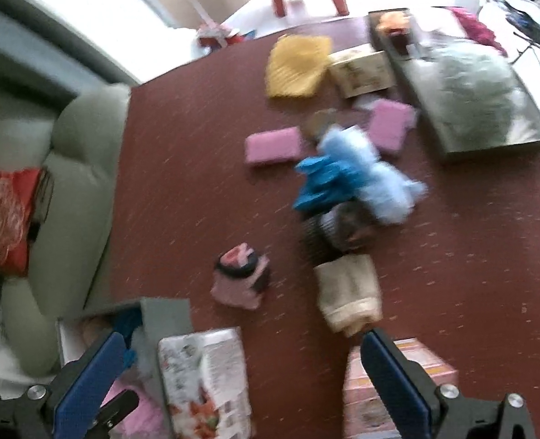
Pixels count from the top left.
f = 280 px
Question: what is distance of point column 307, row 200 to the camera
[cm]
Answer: Point column 307, row 200 sits about 30.8 cm away.

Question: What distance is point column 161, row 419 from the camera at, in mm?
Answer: Approximately 288 mm.

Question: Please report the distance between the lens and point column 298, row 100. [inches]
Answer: 15.4 in.

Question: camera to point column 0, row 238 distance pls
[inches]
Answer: Maybe 26.0 in.

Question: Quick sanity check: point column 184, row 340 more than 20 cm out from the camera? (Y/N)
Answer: Y

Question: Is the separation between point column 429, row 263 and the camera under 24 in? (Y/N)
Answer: Y

